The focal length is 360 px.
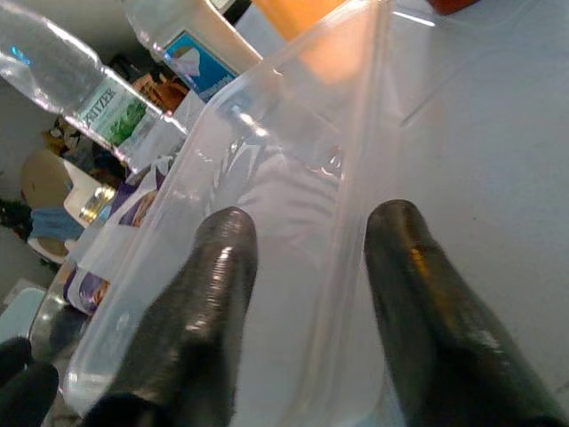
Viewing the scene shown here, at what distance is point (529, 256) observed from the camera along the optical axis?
0.090 m

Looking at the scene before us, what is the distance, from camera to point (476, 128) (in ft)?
0.409

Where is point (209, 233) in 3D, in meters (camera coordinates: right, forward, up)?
(-0.017, 0.084, -0.005)

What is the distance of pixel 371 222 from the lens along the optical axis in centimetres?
9.7

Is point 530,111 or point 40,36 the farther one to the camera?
point 40,36

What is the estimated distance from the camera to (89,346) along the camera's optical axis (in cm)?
14.0

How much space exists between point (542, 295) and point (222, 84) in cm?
22.1

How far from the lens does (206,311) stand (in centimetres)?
6.1

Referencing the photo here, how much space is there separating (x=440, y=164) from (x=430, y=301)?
7.6cm

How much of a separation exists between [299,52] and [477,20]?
79 mm

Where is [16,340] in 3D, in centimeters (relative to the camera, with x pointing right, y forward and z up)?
(-17.6, 24.0, -8.5)

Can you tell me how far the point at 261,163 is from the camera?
17.9cm

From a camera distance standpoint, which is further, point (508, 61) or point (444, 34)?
point (444, 34)

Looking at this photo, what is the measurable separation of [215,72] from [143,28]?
0.050m

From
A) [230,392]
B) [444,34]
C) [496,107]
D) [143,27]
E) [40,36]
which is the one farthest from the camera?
[40,36]

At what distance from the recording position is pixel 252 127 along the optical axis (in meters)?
0.186

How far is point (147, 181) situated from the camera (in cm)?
25.8

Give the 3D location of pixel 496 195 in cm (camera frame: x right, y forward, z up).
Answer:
(6.2, 10.6, 0.4)

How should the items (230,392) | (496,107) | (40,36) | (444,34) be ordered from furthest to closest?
(40,36)
(444,34)
(496,107)
(230,392)

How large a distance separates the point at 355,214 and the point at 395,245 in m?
0.027

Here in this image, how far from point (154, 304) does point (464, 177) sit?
101 mm

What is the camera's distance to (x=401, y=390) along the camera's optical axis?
0.076 meters

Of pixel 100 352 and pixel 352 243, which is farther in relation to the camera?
pixel 100 352
